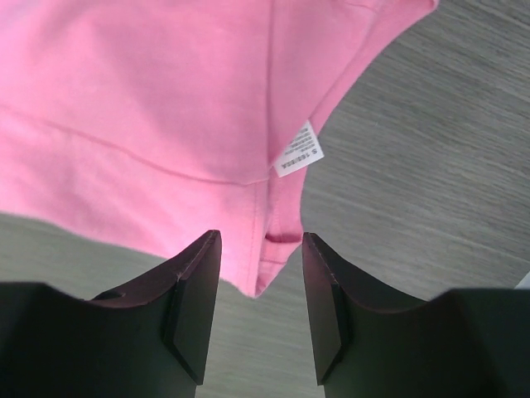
The side of the gripper that the small white label at (302, 152) is on is the right.
The along-axis distance from the fingertips to the pink cloth at (150, 112) works out to 72 millimeters.
The fingertips would come level with the small white label at (302, 152) after a forward move of 69 millimeters.
Measured sideways from the fingers, the position of the pink cloth at (150, 112) is 63 millimeters left.
